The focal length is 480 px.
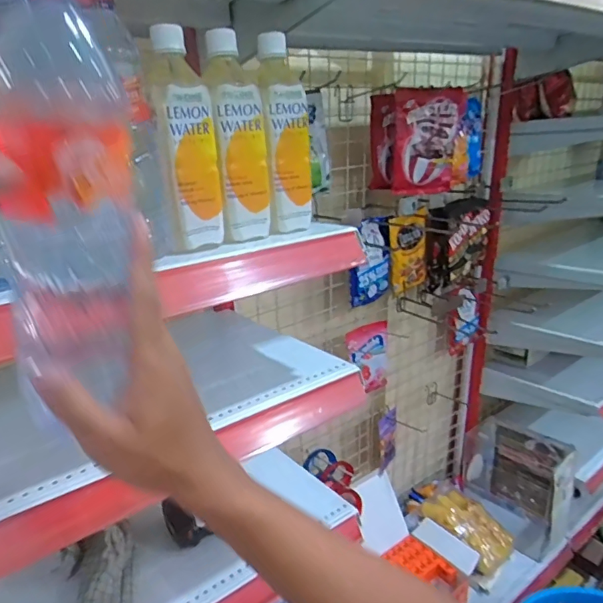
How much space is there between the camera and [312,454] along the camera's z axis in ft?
3.877

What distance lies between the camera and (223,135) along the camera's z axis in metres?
0.488

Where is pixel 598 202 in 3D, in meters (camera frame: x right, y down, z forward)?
(0.704, -0.232, 1.201)

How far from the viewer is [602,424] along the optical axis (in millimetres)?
1302

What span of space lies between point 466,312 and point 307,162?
3.323 feet

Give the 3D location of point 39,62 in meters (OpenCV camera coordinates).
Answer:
(-0.116, -0.105, 0.213)

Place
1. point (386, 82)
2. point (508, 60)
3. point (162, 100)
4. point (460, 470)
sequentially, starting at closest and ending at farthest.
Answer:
point (162, 100) → point (386, 82) → point (508, 60) → point (460, 470)

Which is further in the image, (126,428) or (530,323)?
(530,323)

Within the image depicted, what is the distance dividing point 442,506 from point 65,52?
143.8 cm

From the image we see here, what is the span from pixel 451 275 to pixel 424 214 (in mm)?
197

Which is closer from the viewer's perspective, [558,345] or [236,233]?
[236,233]

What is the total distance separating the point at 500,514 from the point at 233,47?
154.8 centimetres

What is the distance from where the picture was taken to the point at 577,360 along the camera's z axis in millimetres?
1318

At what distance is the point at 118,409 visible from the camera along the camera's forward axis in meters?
0.249

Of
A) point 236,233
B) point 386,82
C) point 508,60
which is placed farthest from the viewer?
point 508,60

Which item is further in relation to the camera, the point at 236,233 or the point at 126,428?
the point at 236,233

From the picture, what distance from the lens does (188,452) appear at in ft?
0.886

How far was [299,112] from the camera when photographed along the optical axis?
1.745 ft

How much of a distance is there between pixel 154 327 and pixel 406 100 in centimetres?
86.7

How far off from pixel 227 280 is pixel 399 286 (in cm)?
76.3

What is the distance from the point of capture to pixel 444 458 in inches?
64.38

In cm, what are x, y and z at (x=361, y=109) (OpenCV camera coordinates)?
(12.1, -39.5, 103.0)

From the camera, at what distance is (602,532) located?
5.399 feet
